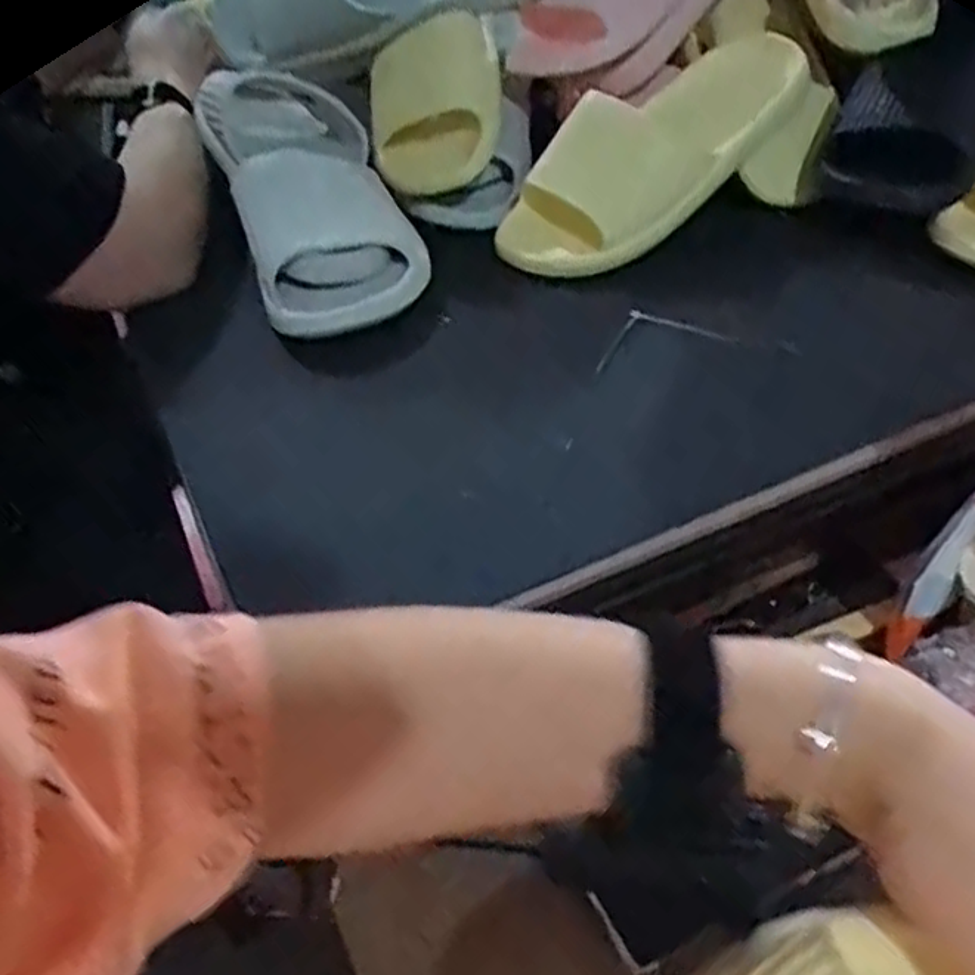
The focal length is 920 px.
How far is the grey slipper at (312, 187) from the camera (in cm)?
65.9
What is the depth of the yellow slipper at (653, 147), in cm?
64.0
